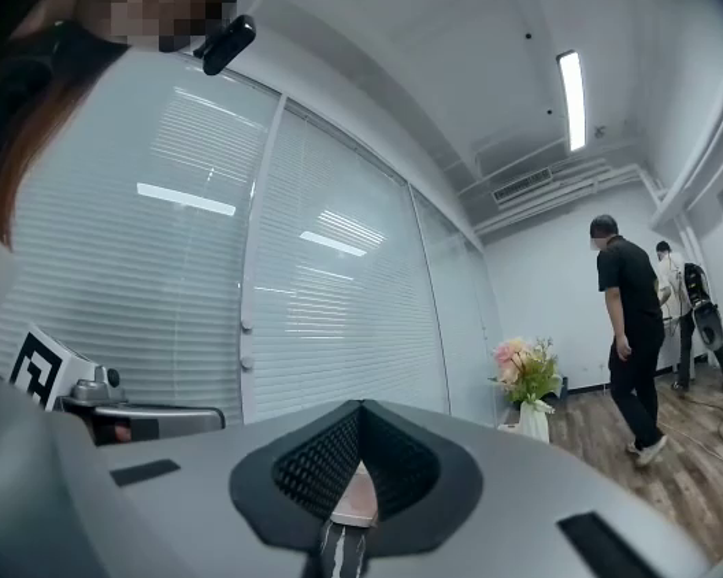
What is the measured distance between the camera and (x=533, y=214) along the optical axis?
254.5 centimetres

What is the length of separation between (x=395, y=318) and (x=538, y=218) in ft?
11.28

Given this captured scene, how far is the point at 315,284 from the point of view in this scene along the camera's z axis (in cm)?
71.7

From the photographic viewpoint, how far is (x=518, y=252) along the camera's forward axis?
2873mm

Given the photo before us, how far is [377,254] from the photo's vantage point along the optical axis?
1.02 m

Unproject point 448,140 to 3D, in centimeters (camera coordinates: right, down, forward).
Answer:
(110.6, -191.3, 224.1)

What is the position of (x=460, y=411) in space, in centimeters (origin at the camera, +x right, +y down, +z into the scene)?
(68.9, 83.9, 121.2)

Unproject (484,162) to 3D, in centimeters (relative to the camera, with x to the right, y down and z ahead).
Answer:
(177.7, -186.5, 252.3)

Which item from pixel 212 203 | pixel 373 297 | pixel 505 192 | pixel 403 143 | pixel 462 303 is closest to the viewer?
pixel 212 203

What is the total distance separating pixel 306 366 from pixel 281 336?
0.12 m

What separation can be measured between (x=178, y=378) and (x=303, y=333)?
1.204 feet

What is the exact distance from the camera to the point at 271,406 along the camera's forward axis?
1.633 feet

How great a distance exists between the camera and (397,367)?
2.936ft

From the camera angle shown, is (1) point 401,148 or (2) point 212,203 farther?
(1) point 401,148

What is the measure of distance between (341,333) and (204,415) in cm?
61.4

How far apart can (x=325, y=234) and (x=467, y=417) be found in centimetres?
157.3

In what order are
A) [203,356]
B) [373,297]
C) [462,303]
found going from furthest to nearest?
[462,303] → [373,297] → [203,356]

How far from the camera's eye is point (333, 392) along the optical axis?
64.2 cm

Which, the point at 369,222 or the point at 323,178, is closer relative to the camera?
the point at 323,178

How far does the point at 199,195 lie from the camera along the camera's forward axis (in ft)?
1.64

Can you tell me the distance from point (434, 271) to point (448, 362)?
0.63m

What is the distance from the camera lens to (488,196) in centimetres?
304.5

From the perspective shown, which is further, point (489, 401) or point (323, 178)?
point (489, 401)
